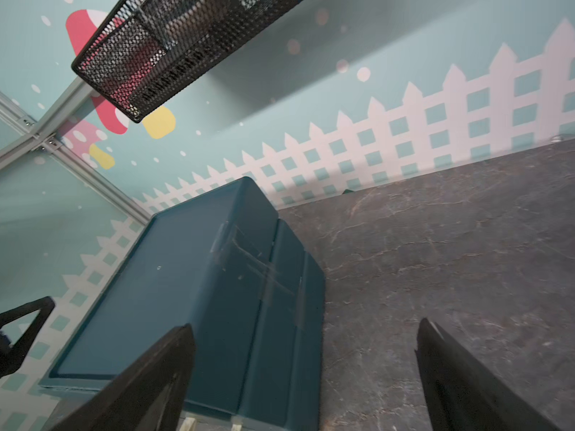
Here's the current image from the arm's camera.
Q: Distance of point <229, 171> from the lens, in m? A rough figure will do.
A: approx. 0.64 m
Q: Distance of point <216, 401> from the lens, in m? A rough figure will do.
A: approx. 0.18 m
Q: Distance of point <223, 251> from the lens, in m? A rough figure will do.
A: approx. 0.23 m
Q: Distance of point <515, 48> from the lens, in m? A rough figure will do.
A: approx. 0.32 m
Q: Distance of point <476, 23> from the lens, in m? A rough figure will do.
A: approx. 0.31 m
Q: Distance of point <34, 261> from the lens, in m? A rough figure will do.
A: approx. 0.65 m
